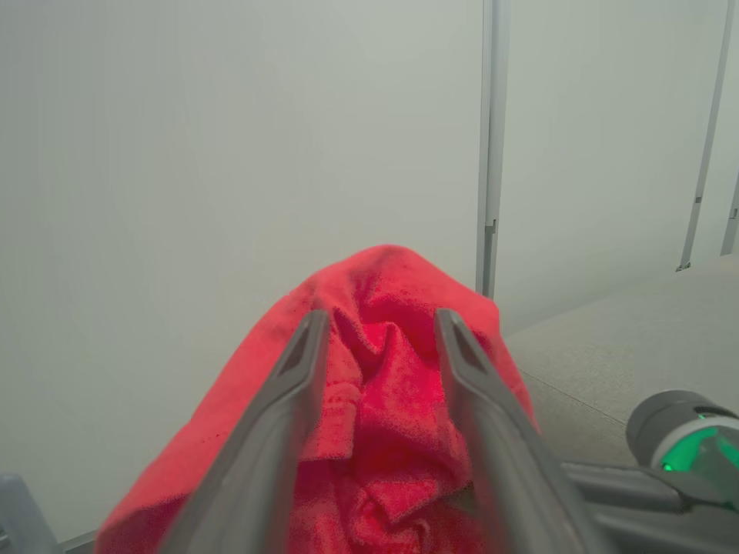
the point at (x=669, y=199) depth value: 125.4 cm
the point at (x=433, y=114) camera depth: 77.3 cm
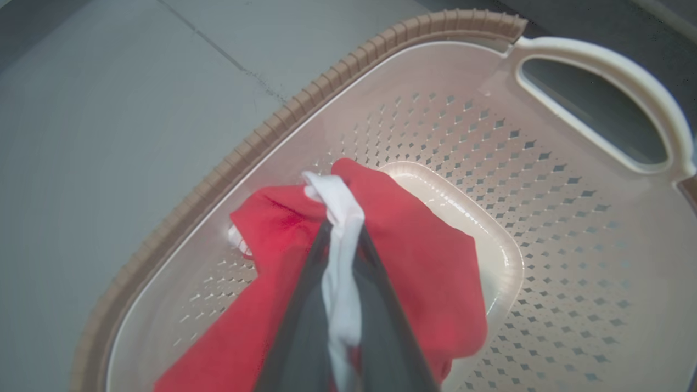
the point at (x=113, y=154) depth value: 31.5 cm
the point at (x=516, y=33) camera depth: 12.4 cm
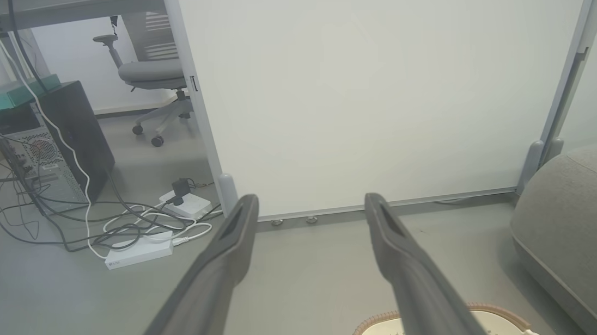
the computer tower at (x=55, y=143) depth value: 104.4 cm
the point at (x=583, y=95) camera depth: 70.2 cm
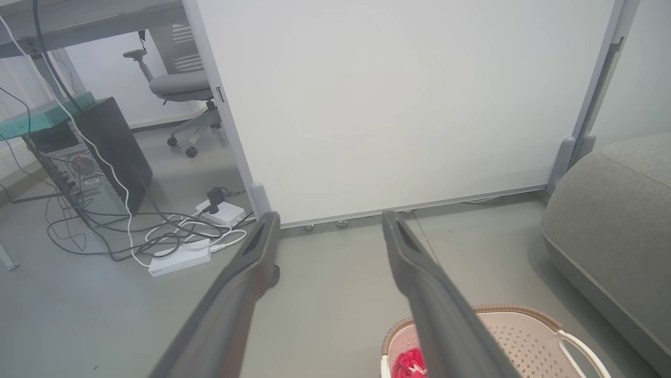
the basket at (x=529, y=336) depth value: 43.3 cm
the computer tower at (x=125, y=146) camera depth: 127.7 cm
